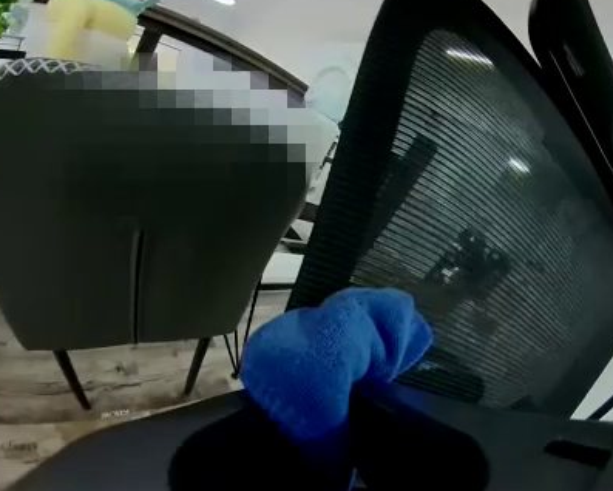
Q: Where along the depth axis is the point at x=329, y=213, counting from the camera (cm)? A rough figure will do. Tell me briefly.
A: About 14 cm from the camera.
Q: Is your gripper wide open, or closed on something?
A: Closed on something
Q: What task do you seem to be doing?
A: Wiping down an office chair
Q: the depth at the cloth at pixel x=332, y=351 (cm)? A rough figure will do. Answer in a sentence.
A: The depth is 8 cm.
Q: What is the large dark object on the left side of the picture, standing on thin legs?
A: It is a dark upholstered chair seen from behind.
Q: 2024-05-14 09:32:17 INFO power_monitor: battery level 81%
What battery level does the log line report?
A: 81%
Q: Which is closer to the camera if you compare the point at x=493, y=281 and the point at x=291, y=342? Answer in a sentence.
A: I'd say the point at x=291, y=342.
